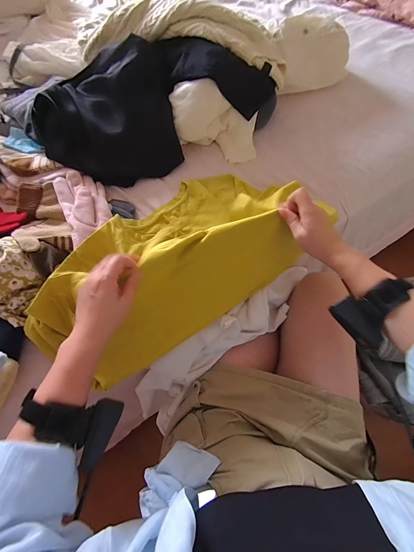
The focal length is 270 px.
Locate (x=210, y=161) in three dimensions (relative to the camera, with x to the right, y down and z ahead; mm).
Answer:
(9, -258, 616)

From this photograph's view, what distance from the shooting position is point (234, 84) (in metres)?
0.55

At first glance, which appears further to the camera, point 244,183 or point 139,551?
point 244,183

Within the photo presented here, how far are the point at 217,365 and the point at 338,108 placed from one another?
0.68m

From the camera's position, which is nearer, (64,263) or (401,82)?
(64,263)

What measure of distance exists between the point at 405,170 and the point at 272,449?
25.51 inches

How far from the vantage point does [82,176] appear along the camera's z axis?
0.56 meters

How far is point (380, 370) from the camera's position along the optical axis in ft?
2.01

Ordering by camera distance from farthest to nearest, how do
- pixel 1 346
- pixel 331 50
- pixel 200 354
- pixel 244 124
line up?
pixel 331 50, pixel 244 124, pixel 200 354, pixel 1 346

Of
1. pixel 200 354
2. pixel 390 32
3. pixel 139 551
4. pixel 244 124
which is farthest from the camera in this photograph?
pixel 390 32

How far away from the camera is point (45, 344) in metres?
0.43

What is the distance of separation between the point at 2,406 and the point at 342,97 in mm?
962

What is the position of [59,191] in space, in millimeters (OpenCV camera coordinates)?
(-286, -164, 530)

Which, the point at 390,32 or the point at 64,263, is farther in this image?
the point at 390,32

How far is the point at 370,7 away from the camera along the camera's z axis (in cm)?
82.8

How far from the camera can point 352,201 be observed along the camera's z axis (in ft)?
1.90

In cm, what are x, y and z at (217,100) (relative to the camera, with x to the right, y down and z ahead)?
(2.1, -35.9, 56.2)

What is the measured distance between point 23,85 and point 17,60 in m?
0.06

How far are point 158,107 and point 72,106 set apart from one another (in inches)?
6.88

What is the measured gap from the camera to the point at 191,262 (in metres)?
0.49

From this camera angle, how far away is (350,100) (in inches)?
26.83

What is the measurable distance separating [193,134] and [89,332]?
477mm

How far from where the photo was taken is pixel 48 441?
0.930 feet
